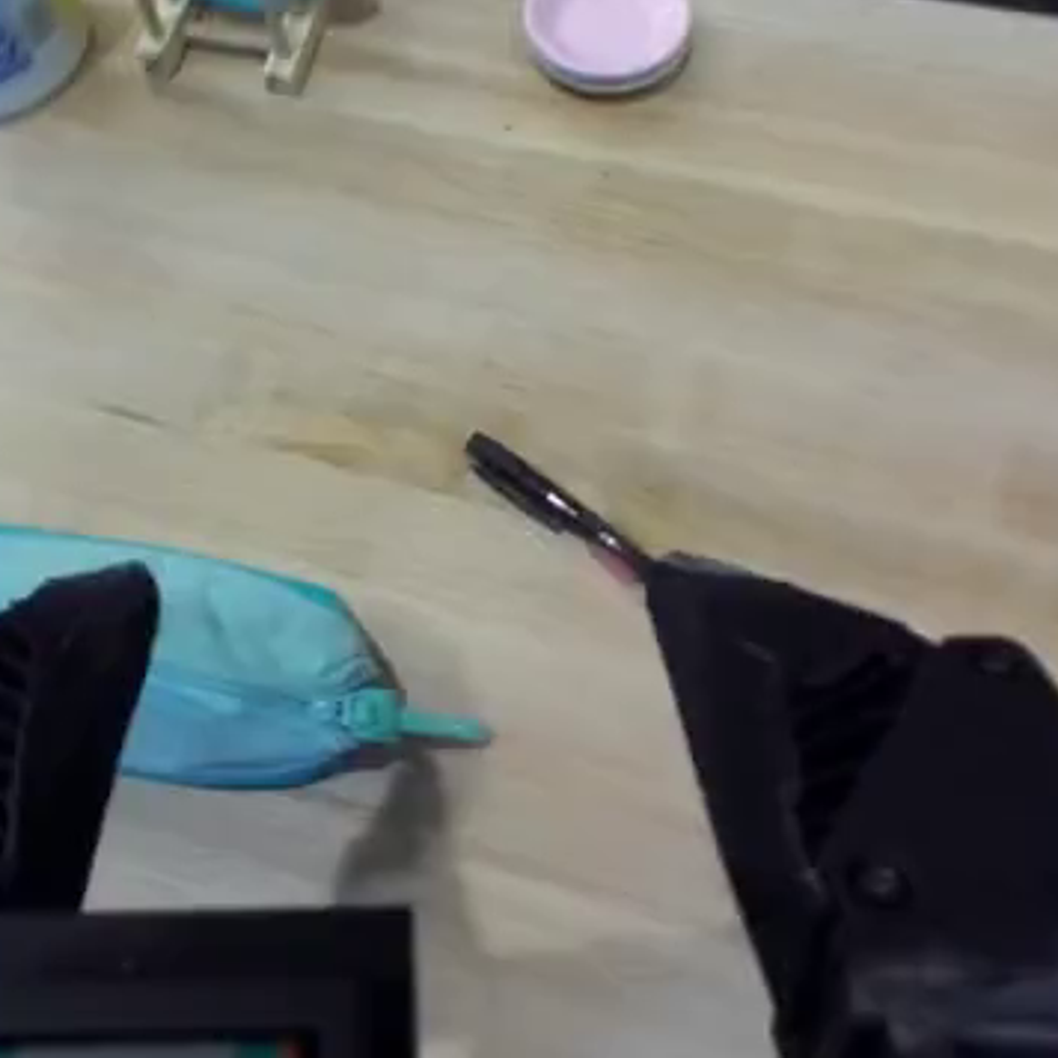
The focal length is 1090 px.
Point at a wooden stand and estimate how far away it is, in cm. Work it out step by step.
Location: (176, 31)
Edges: (138, 41), (319, 41)
Apparent size = 319 - 138 = 181 px
Physical size ≈ 9.1 cm
Depth = focal length · physical size / apparent size = 1090 · 9.1 / 181 = 54.8 cm
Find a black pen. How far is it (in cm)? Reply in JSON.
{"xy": [512, 476], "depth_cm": 44.9}
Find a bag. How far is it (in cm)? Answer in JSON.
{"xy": [274, 696], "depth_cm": 35.3}
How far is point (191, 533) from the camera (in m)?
0.46
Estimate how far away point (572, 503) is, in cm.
44.4
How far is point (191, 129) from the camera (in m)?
0.55
